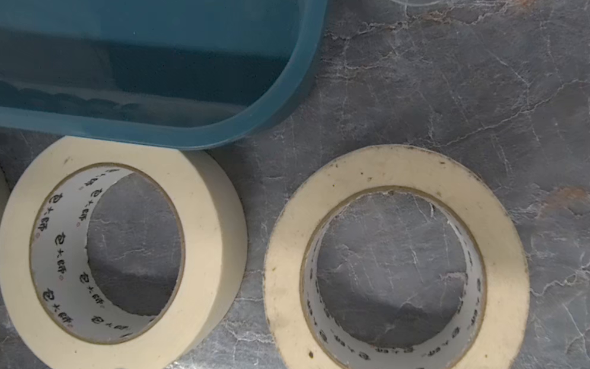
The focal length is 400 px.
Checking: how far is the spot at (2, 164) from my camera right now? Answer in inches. 10.1 inches from the camera.
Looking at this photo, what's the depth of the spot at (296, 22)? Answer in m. Looks like 0.220 metres.
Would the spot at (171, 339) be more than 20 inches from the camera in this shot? No.
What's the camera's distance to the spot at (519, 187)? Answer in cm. Depth: 19.7 centimetres.
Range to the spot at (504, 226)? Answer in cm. Depth: 16.5 centimetres.
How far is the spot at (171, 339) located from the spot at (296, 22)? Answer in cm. Roughly 16.3 centimetres.
